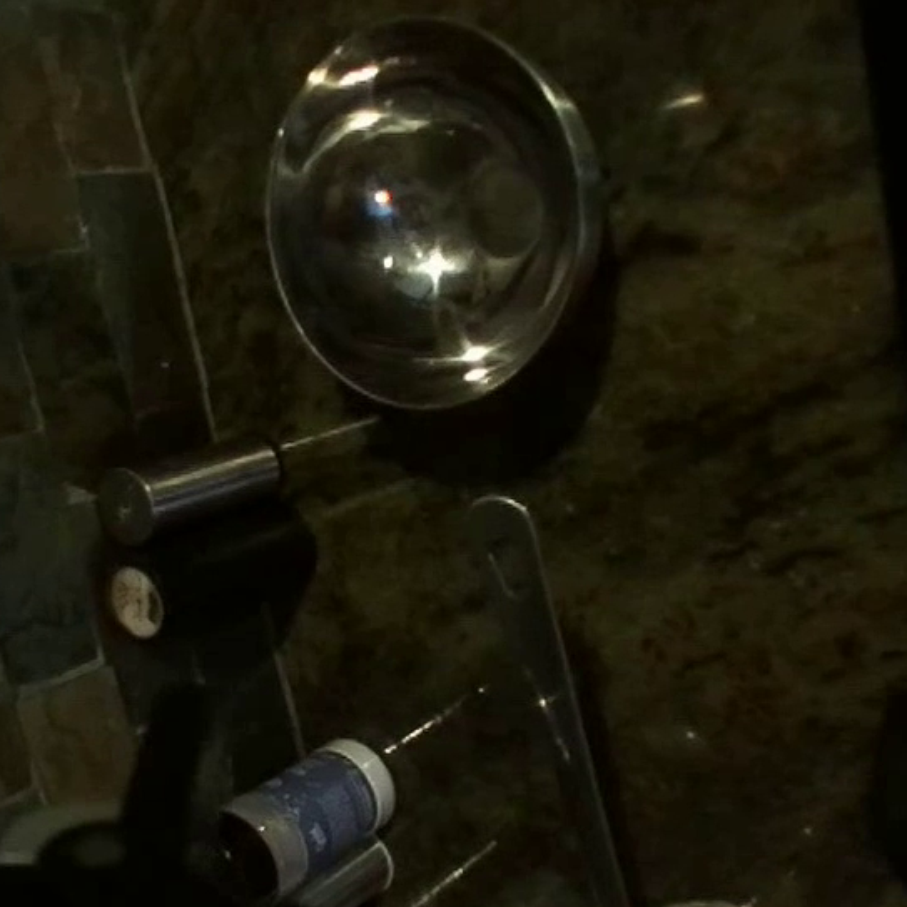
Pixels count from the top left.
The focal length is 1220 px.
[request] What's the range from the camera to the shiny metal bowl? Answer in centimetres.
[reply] 42.3 centimeters.
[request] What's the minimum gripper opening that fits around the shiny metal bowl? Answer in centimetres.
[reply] 11.3 centimeters.
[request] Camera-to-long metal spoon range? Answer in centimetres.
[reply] 36.6 centimeters.
